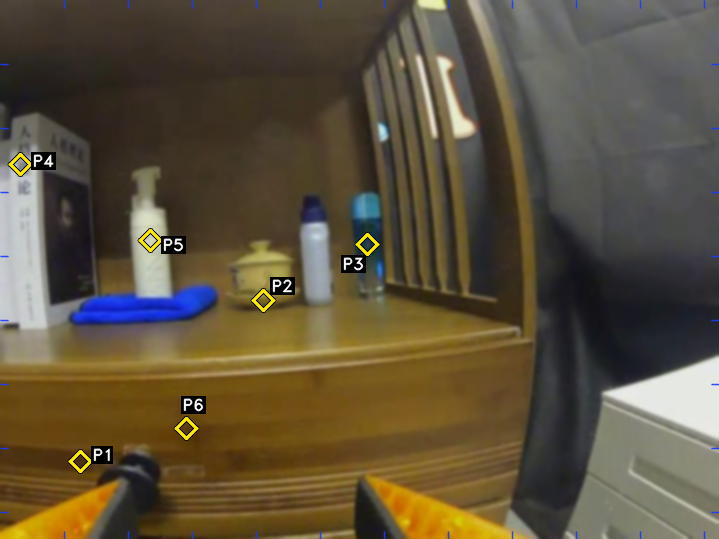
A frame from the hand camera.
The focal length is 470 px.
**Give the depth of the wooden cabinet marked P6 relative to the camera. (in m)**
about 0.256 metres

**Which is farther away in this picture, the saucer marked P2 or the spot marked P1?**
the saucer marked P2

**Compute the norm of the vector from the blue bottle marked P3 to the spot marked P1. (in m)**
about 0.408 metres

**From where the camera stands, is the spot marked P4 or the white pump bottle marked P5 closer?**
the spot marked P4

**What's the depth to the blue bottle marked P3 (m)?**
about 0.557 metres

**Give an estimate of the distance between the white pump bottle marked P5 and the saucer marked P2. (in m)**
about 0.154 metres

